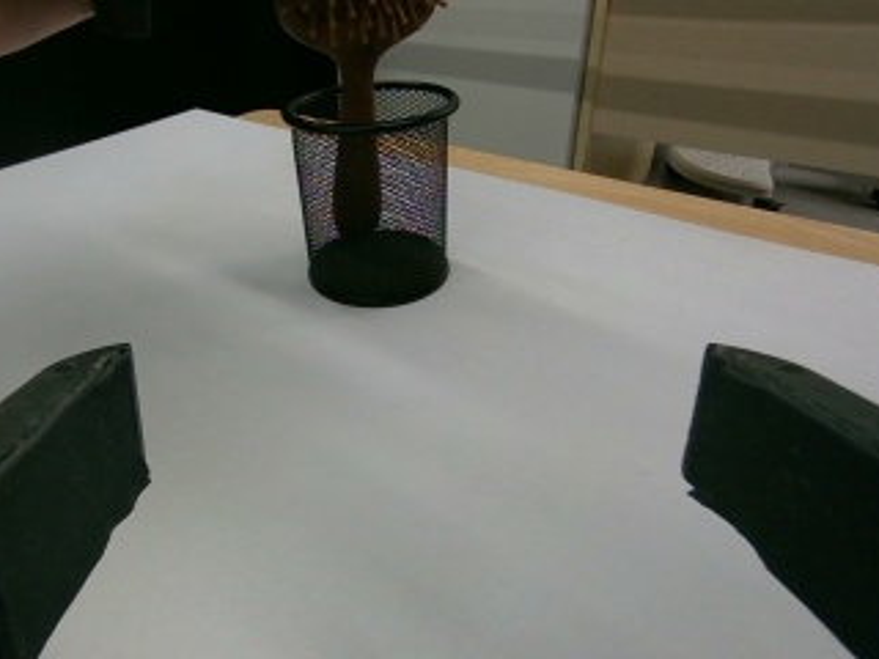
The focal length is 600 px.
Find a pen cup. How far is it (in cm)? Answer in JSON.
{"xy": [369, 166], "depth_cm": 28.4}
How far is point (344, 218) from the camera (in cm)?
30.0
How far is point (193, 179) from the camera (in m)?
0.503
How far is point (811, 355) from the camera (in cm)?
26.9
